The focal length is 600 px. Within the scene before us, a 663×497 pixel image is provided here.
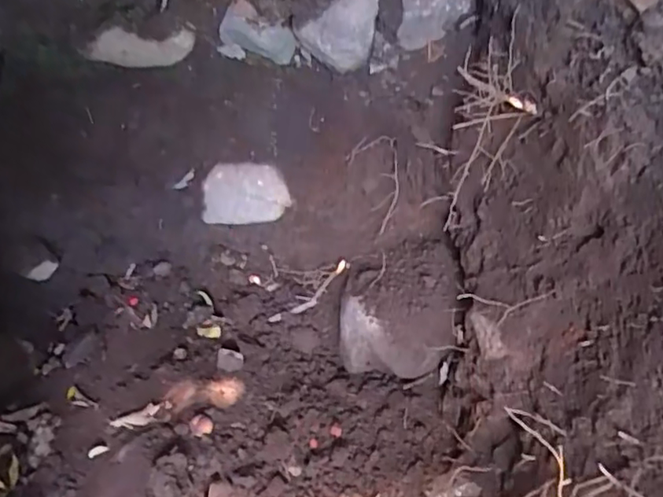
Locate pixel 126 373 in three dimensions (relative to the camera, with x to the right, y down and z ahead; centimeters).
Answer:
(-44.4, 27.1, 129.6)

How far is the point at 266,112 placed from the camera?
1242mm

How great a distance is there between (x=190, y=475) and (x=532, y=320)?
2.248ft

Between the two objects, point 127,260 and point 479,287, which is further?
point 127,260

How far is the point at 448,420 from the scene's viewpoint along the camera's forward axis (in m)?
1.08

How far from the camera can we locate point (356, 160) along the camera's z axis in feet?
4.02

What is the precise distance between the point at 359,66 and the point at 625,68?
458 mm

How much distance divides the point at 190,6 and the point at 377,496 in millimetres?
942

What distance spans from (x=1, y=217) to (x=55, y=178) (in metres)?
0.13

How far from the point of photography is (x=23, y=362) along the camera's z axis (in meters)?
1.35

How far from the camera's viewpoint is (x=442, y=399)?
111.8 cm

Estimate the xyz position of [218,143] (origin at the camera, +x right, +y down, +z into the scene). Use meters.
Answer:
(-0.243, -0.225, 1.287)

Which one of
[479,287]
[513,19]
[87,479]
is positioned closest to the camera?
[513,19]

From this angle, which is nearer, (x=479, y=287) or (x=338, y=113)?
(x=479, y=287)

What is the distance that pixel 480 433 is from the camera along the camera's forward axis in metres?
0.99

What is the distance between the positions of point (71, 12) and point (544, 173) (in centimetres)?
81.5

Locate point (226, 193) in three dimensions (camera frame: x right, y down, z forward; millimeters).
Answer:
(-232, -122, 1321)

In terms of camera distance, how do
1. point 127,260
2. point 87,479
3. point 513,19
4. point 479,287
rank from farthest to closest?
point 127,260, point 87,479, point 479,287, point 513,19

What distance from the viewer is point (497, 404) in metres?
0.98

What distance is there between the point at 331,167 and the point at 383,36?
0.30 meters

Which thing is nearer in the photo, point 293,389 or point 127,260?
point 293,389

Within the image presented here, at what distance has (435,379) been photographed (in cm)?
115.5

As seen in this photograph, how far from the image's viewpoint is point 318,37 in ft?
3.49
